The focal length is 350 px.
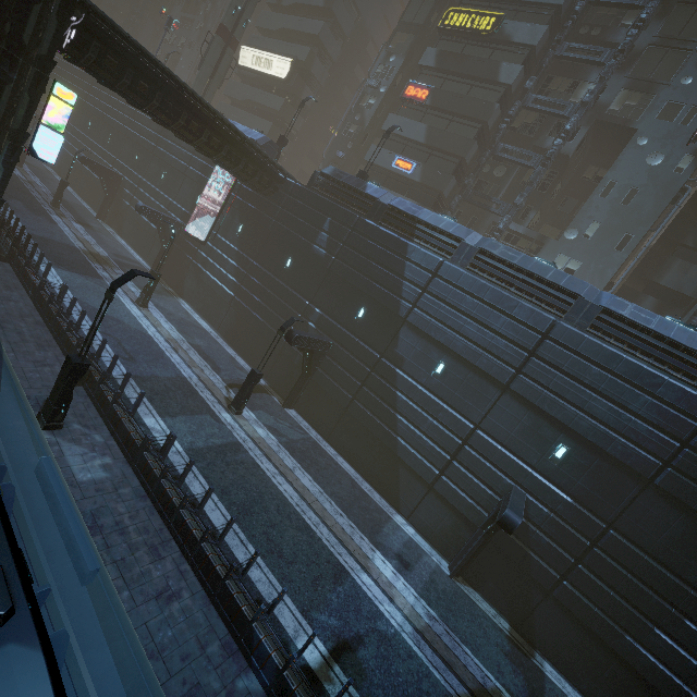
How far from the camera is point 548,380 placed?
15055mm

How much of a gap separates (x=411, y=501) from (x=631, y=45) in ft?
112

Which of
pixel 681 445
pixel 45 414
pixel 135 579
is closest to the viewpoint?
pixel 135 579

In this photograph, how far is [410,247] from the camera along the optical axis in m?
18.8

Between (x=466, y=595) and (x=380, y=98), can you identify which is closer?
(x=466, y=595)

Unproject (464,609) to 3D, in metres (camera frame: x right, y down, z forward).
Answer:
(4.70, 10.58, 14.13)

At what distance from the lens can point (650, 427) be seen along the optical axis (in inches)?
524

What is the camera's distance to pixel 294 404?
21141mm

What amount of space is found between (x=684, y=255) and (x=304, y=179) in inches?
1684

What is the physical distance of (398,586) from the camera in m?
13.2

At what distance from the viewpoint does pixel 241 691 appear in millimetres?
7703

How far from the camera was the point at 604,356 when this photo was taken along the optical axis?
46.5ft

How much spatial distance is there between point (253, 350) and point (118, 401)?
11943mm

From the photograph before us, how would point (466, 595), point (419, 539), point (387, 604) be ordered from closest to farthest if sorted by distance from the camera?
point (387, 604), point (466, 595), point (419, 539)

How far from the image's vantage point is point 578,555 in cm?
1391

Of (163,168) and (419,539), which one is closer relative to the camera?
(419,539)

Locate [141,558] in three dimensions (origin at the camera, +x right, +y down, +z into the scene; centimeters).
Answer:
(-534, 540, 897)

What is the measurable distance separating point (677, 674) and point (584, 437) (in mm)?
8316

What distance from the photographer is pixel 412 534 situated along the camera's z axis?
55.0ft

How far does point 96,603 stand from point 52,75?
214ft

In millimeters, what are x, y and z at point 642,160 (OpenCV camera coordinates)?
(20752, -13283, 24641)

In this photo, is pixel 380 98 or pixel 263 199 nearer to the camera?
pixel 263 199

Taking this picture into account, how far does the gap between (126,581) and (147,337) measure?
1389 centimetres
